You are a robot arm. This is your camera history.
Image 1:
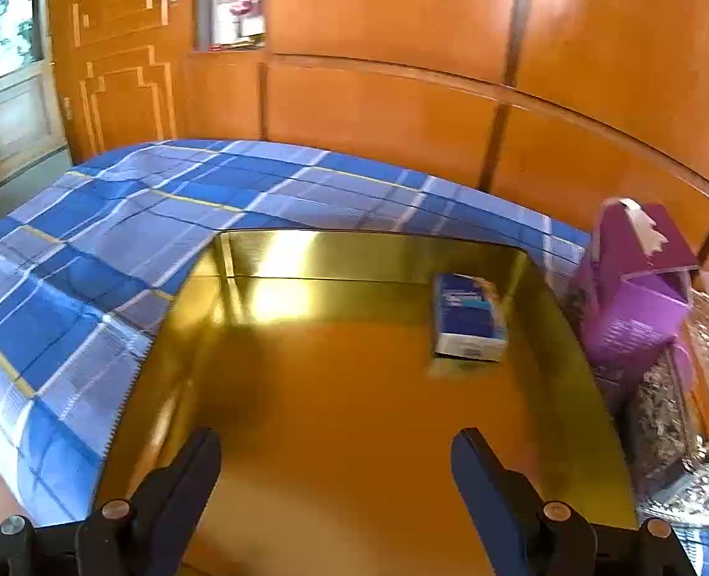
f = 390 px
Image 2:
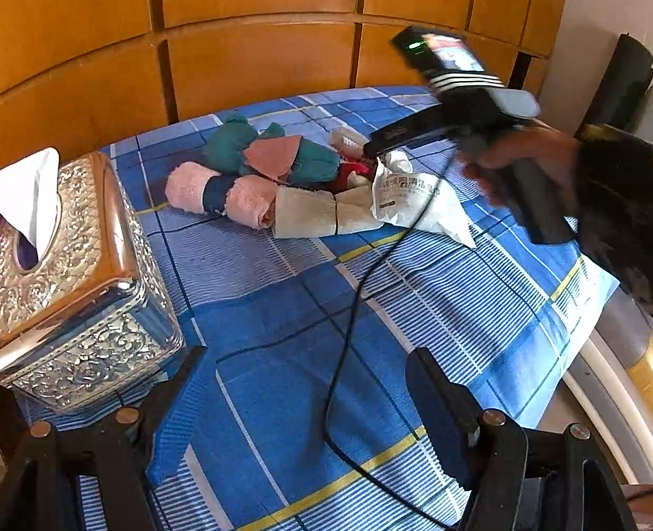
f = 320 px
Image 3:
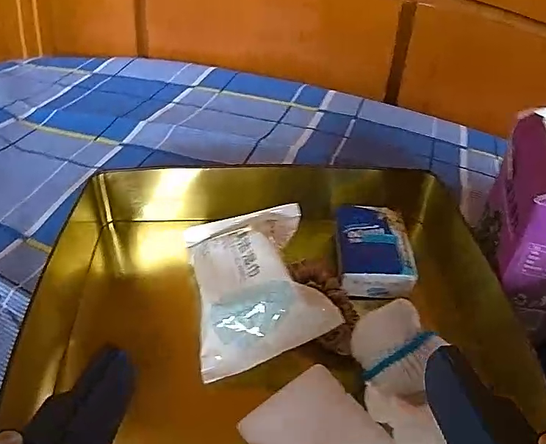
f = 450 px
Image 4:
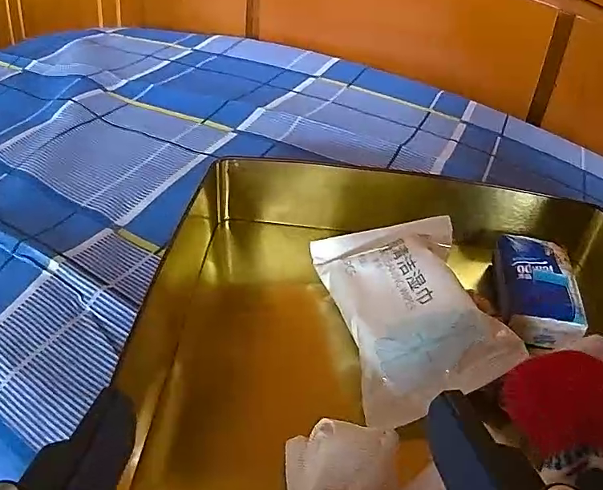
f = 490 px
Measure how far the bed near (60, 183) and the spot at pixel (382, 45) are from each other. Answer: 40.4 cm
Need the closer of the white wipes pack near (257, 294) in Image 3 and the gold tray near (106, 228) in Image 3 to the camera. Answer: The white wipes pack
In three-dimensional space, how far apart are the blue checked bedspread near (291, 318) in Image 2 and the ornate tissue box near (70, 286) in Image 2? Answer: 15.8 cm
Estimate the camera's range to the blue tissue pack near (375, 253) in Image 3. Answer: 30.5 cm
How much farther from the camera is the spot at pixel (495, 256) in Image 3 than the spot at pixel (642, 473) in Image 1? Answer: 9.5 cm
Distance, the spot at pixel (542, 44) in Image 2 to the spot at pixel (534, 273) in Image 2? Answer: 127.4 cm
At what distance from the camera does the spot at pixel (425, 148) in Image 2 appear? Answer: 45.7 cm
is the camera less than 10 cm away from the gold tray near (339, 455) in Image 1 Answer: No
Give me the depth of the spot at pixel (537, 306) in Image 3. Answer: 25.5 cm
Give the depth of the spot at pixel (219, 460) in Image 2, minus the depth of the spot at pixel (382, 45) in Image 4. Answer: -39.4 cm
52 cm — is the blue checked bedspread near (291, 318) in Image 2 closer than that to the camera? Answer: Yes
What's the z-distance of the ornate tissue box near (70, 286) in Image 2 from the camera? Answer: 12.3 cm
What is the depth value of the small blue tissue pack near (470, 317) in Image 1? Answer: 28.2 cm
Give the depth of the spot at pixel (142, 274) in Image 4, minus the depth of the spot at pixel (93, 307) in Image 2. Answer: 16.1 cm
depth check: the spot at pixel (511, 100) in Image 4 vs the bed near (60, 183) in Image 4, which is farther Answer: The spot at pixel (511, 100) in Image 4
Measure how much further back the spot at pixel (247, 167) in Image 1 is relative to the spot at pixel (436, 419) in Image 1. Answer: 29.9 cm
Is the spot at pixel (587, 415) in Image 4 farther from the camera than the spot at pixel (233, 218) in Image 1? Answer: No
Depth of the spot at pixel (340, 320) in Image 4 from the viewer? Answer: 27.6 cm
